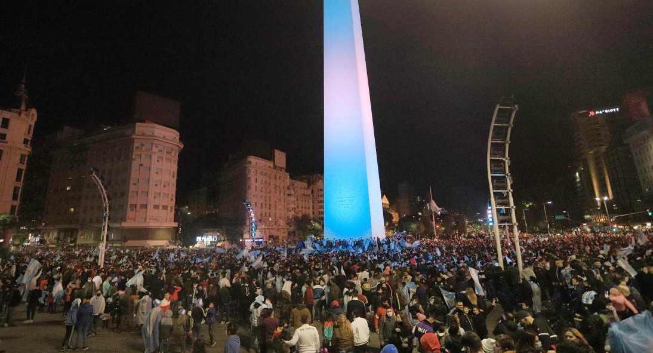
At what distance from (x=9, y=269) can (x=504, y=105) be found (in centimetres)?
2626

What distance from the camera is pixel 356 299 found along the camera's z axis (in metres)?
8.34

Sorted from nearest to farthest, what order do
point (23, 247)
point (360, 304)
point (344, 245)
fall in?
point (360, 304) < point (344, 245) < point (23, 247)

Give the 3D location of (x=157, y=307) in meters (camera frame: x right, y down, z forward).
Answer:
(-4.42, 3.42, 8.70)

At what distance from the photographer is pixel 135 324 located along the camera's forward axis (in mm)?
11070

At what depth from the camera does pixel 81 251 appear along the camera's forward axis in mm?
42000

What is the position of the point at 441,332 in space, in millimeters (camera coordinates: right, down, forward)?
(2169, 2941, 6273)

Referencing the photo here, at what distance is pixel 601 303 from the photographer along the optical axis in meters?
7.12

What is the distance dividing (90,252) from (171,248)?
352 inches

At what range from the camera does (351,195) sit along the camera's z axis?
1483 inches

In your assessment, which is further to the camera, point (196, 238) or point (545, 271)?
point (196, 238)

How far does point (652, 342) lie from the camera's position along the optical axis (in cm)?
434

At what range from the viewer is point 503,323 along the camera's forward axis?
603 centimetres

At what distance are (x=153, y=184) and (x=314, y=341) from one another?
7845cm

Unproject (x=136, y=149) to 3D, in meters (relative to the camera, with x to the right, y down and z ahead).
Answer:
(-42.45, -6.15, 74.44)

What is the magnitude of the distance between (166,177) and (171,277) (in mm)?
70270

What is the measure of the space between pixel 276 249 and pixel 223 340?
22.7m

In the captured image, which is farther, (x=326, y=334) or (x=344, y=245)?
(x=344, y=245)

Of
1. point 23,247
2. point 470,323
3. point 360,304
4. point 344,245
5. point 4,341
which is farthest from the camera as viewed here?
point 23,247

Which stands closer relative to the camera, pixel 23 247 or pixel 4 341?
pixel 4 341

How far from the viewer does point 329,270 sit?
14031 mm

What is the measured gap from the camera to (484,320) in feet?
22.2

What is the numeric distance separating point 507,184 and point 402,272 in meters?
5.86
